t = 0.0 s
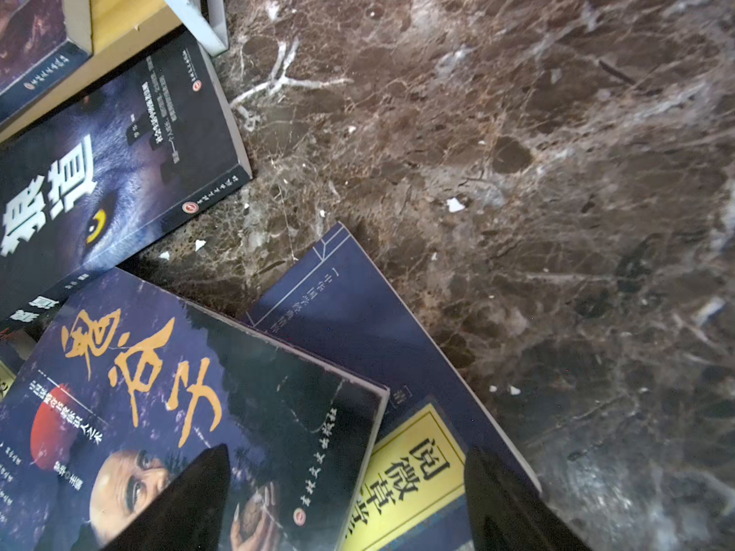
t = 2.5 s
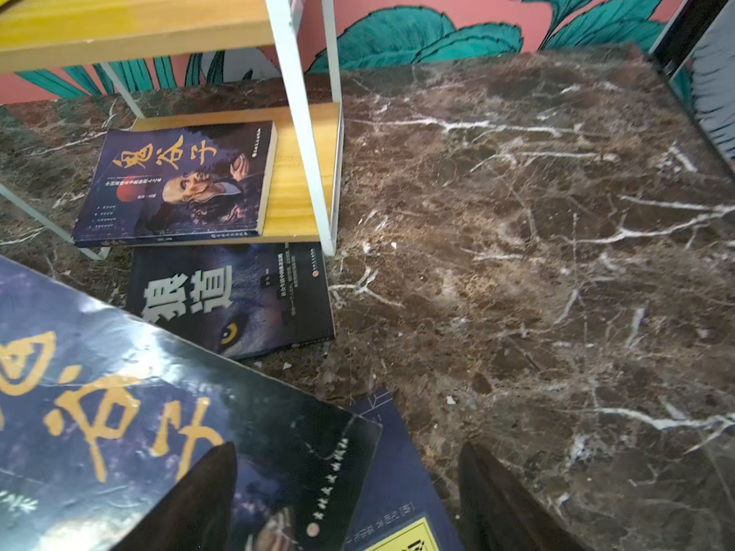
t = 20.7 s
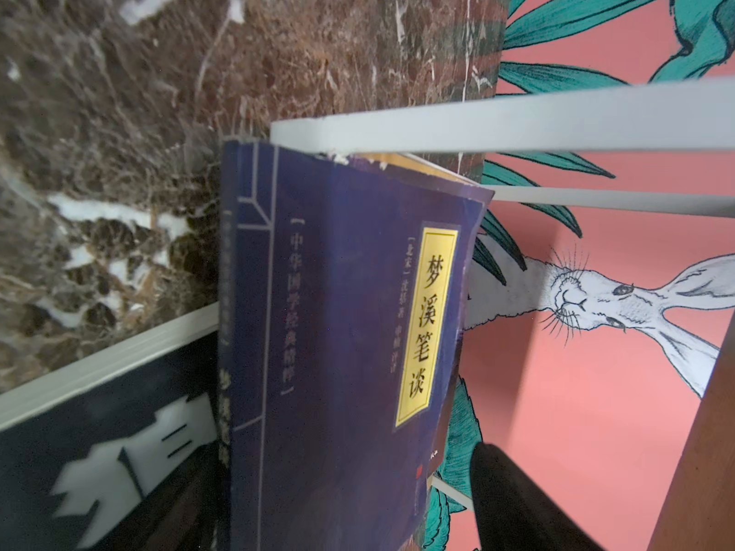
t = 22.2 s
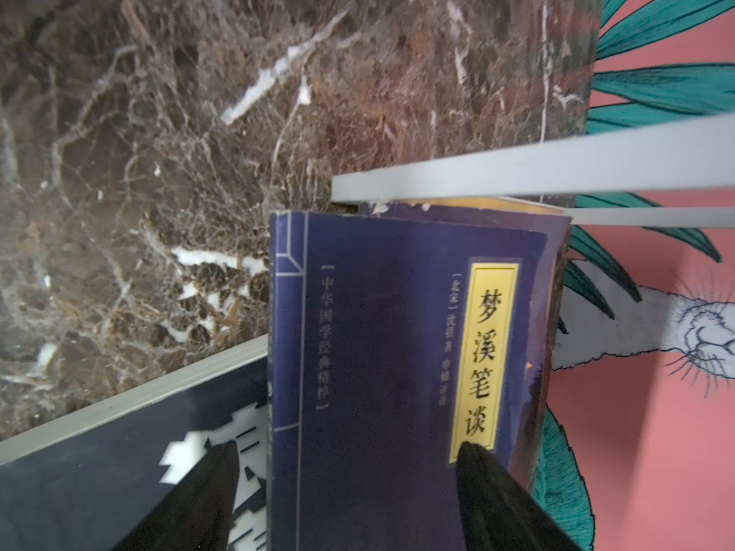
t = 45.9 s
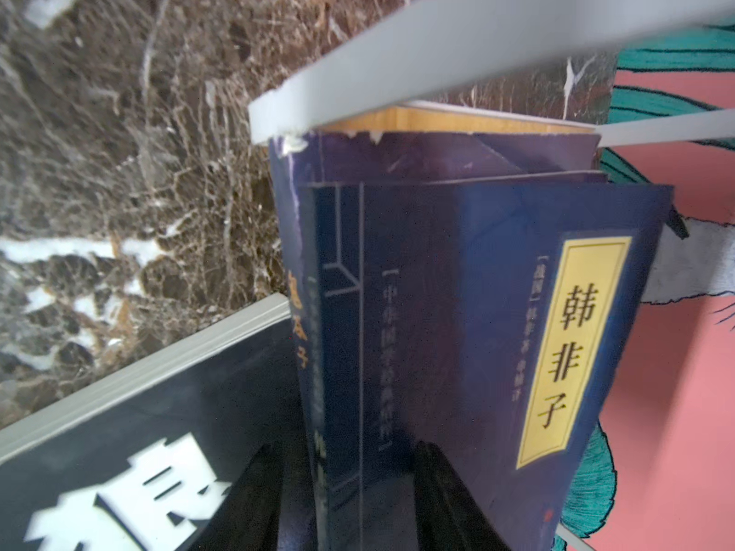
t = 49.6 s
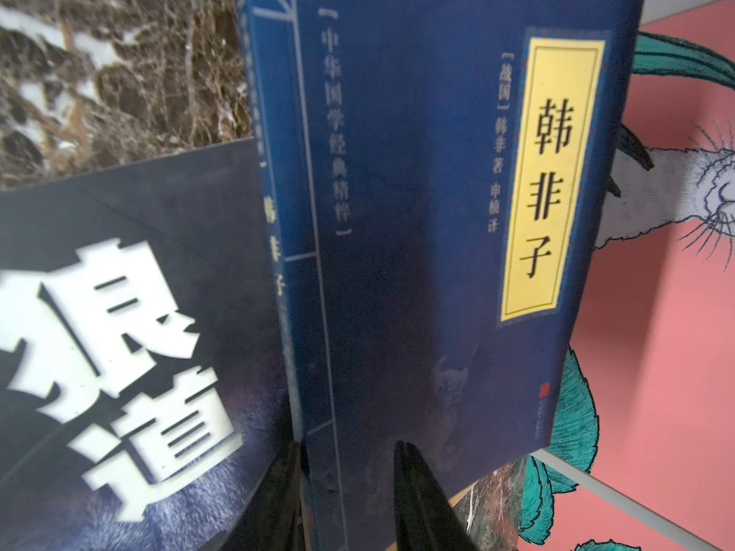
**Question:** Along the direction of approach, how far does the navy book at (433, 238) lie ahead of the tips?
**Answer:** 33 mm.

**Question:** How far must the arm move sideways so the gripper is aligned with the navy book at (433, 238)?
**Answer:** Right: 30 mm.

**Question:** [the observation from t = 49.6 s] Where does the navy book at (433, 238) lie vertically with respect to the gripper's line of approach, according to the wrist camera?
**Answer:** Up: 55 mm.

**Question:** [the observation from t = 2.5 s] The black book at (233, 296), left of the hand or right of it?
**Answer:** Left.

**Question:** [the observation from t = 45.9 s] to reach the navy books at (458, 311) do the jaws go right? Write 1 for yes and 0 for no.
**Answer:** 1

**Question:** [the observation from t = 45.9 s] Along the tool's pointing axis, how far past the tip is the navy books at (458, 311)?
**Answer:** 12 mm.

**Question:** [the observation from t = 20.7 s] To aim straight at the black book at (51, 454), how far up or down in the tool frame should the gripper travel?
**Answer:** Up: 13 mm.

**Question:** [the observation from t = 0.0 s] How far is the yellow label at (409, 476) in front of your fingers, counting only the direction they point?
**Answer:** 13 mm.

